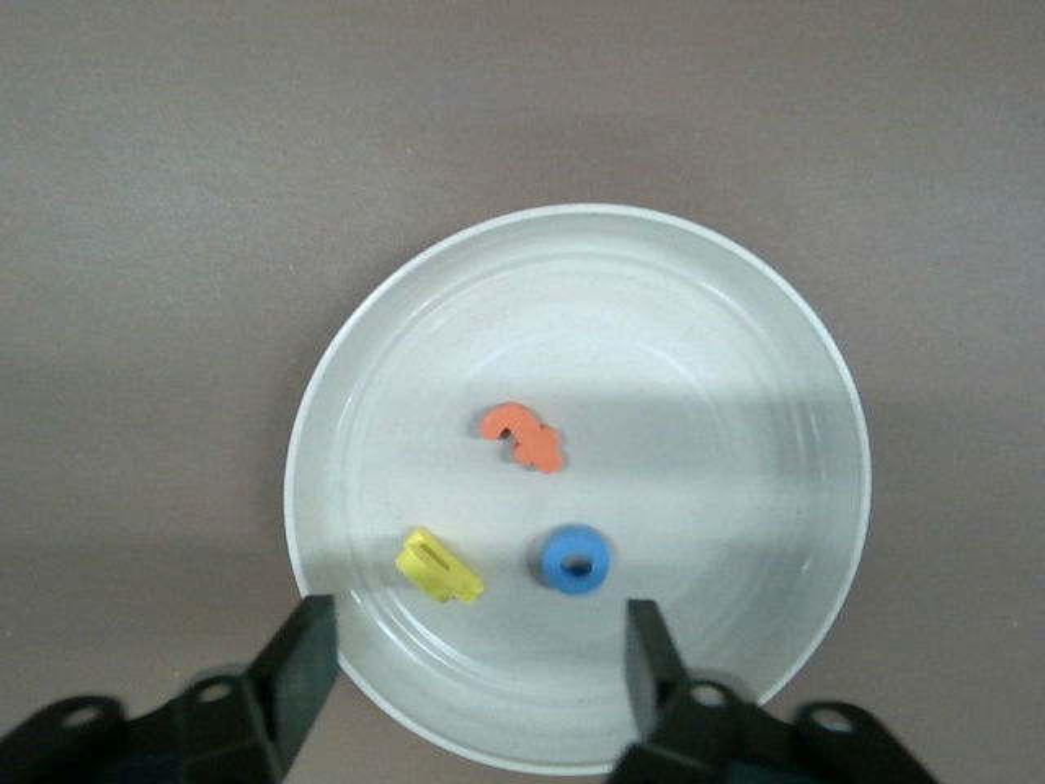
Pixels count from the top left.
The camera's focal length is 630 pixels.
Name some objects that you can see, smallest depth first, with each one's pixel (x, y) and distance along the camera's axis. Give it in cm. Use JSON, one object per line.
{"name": "white plate", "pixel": [644, 378], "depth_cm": 22.4}
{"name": "yellow plastic piece", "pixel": [423, 559], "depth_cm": 22.6}
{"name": "orange foam piece", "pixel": [536, 443], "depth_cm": 22.6}
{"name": "blue ring", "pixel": [575, 559], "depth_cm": 23.5}

